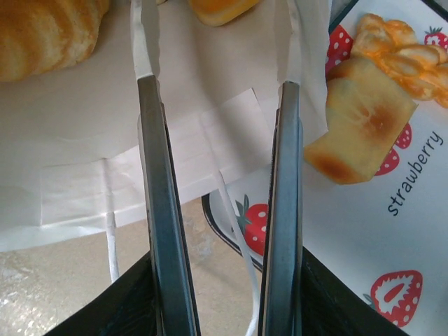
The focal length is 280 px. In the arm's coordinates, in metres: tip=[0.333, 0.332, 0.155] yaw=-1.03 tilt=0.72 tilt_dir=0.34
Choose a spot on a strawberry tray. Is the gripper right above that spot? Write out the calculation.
Strawberry tray: at (376, 231)
Where the gripper would land: (200, 241)
Error right in the picture ~ 0.168 m
Error up in the picture ~ 0.006 m
Picture right, in the arm's axes = (cos(yaw), sin(yaw)) = (cos(-1.03), sin(-1.03)) = (0.515, -0.857)
Picture up, in the arm's axes = (-sin(yaw), cos(yaw)) = (0.857, 0.515)
Move = error right * picture right + error up * picture up = 0.168 * (0.515, -0.857) + 0.006 * (0.857, 0.515) = (0.092, -0.141) m
Goal = tip + move = (0.333, 0.332) + (0.092, -0.141) = (0.425, 0.191) m
Distance to move = sqrt(0.092**2 + (-0.141)**2) = 0.168 m
Lined up (within 0.02 m)? 0.168 >= 0.02, so no
